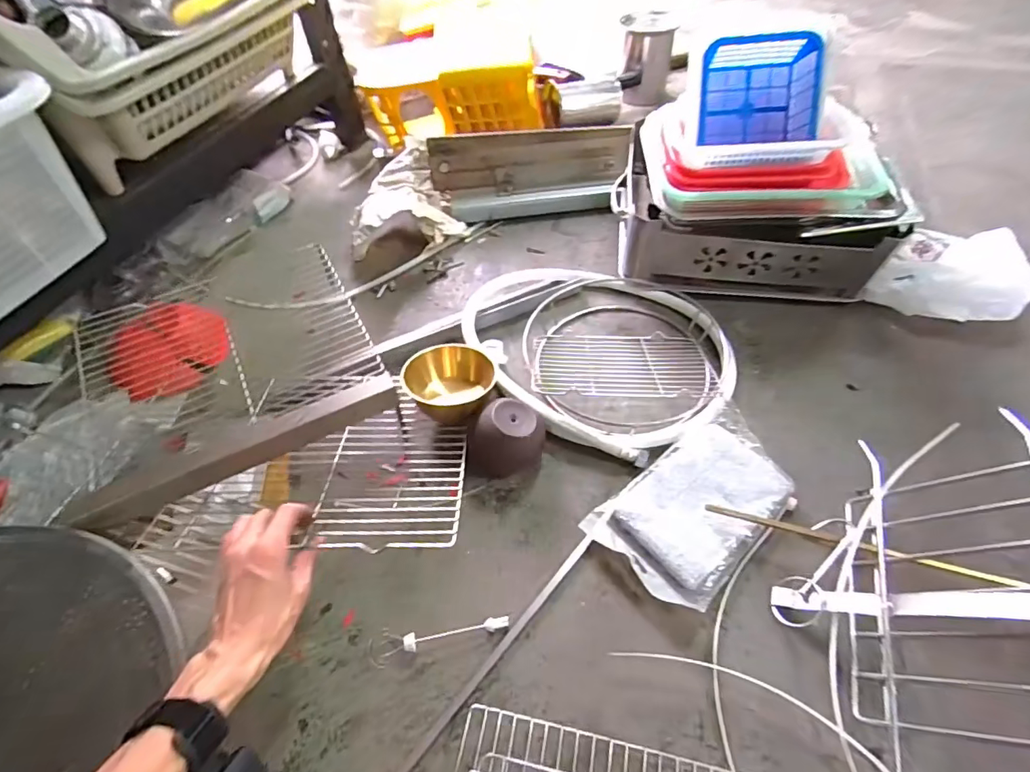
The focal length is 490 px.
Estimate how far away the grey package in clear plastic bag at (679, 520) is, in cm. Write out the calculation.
Endpoints: (634, 572), (772, 460)
Physical span ≈ 21.6 cm
Span in pixels = √((772 - 634)² + (572 - 460)²) = 178 px
Depth = focal length · physical span / span in pixels = 490 · 21.6 / 178 = 59.5 cm
